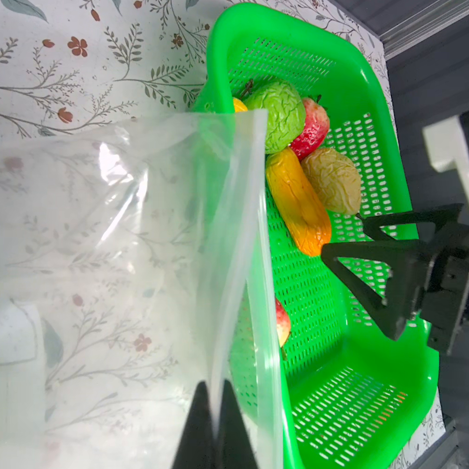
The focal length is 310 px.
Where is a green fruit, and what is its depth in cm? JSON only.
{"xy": [278, 98], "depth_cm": 30.0}
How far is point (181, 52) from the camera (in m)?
0.33
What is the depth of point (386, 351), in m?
0.37
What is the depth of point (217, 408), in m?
0.08
